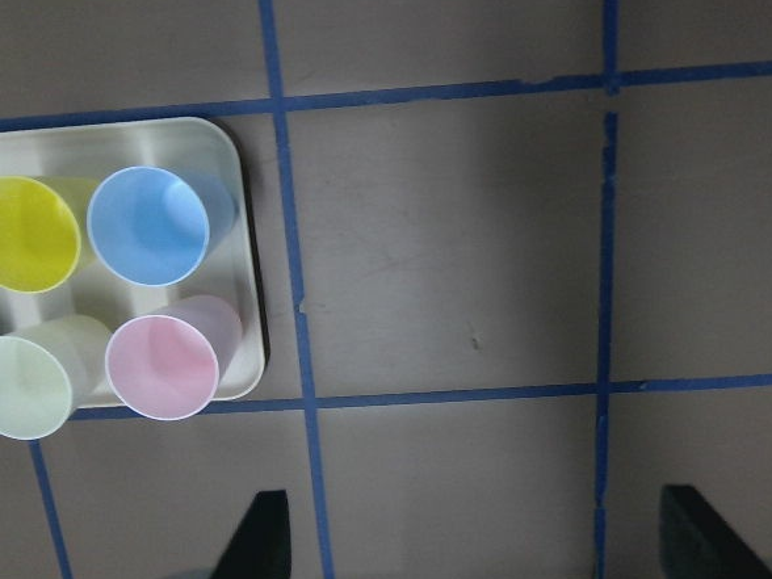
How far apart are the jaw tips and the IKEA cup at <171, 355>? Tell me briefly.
The separation between the fingertips and the IKEA cup at <171, 355> measures 33.6cm.
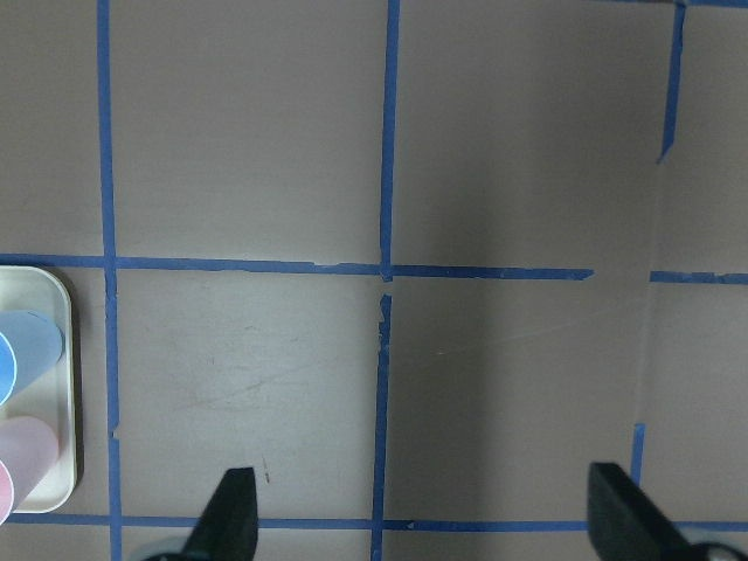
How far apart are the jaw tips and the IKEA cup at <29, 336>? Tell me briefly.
The separation between the fingertips and the IKEA cup at <29, 336> measures 38.1cm.
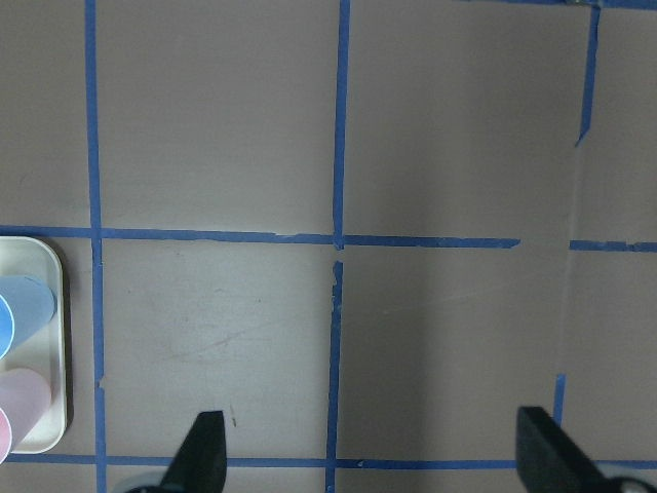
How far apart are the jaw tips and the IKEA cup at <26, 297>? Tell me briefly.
The separation between the fingertips and the IKEA cup at <26, 297> measures 38.3cm.
